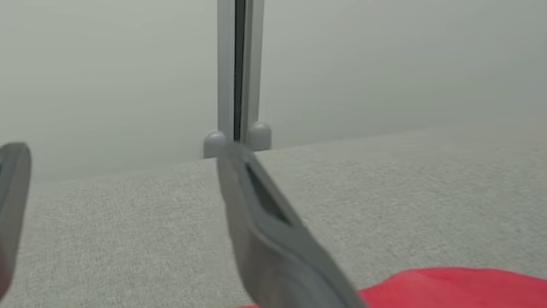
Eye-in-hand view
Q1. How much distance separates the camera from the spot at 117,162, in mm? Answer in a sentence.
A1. I'd estimate 758 millimeters.

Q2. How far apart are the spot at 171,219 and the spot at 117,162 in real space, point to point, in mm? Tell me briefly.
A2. Approximately 408 millimeters.

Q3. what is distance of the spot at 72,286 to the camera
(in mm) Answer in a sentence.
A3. I'd say 309 millimeters.

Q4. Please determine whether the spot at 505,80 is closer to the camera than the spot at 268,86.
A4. no

